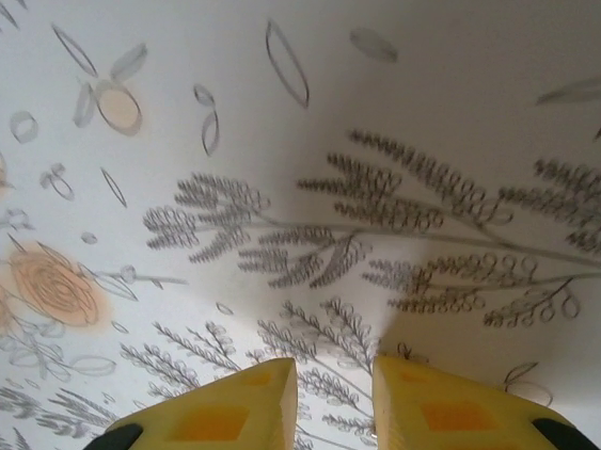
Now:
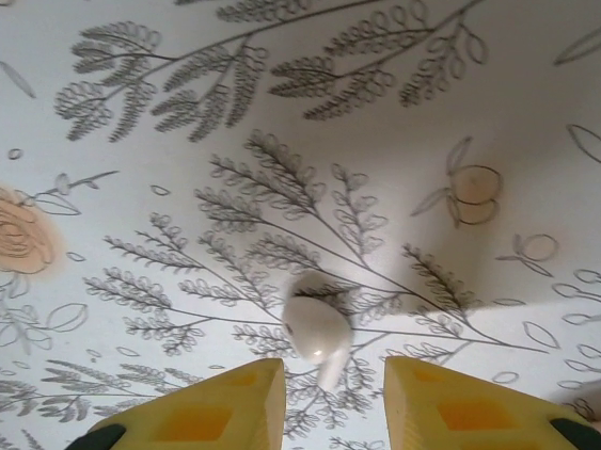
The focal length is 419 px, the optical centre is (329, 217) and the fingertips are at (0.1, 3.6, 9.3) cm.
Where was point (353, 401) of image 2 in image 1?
out of view
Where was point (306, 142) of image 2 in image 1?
[381, 320]
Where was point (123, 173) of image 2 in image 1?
[192, 286]
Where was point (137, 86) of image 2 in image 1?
[232, 231]
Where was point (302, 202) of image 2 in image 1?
[359, 358]
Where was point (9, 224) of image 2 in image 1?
[62, 285]
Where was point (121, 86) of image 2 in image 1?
[216, 226]
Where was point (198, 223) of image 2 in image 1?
[251, 342]
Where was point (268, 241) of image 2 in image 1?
[314, 374]
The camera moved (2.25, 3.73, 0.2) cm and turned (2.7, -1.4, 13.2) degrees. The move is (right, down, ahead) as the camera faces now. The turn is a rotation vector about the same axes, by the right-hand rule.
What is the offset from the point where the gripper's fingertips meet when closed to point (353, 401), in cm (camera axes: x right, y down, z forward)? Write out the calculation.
Same point in image 1: out of view, so can't triangulate
Estimated depth: about 12.4 cm
Right of the camera = (x - centre x) * depth / focal length = (353 - 329) * 12.4 / 419 = 0.7 cm
Down from the camera = (y - centre y) * depth / focal length = (401 - 217) * 12.4 / 419 = 5.4 cm
Offset = (right, down, depth) - fingertips = (0.7, 5.4, 12.4) - (0.1, 3.6, 9.3) = (0.6, 1.8, 3.1) cm
Between the fingers? no
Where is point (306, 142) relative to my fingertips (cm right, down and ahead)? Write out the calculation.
Same point in image 1: (381, 320)
Lens distortion: small
With the camera's turn undone = (381, 320) rotated by (-2.7, 1.4, -13.2) degrees = (417, 325)
Parallax in y = 325 - 142 = 183 px
Pixels from centre = 325 - 217 = 108 px
Depth = (focal length * move down - pixels from centre * move ahead) / parallax = (419 * 3.73 - 108 * 0.2) / 183 = (1562.87 - 21.6) / 183 = 1541.27 / 183 = 8.4 cm
Right of the camera = (x - centre x) * depth / focal length = (306 - 329) * 8.4 / 419 = -0.5 cm
Down from the camera = (y - centre y) * depth / focal length = (142 - 217) * 8.4 / 419 = -1.5 cm
Offset = (right, down, depth) - fingertips = (-0.5, -1.5, 8.4) - (0.1, 3.6, 9.3) = (-0.6, -5.1, -0.9) cm
Between the fingers? no
